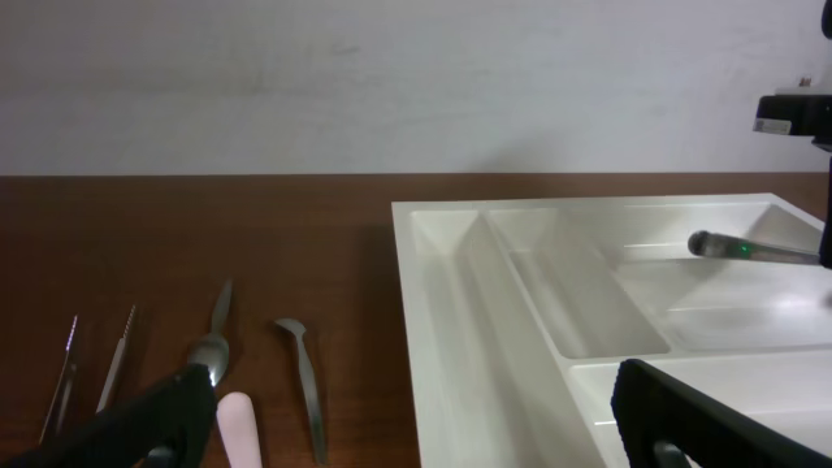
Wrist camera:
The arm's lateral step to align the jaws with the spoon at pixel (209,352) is 151 millimetres to the left.
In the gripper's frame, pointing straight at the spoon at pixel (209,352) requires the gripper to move down.
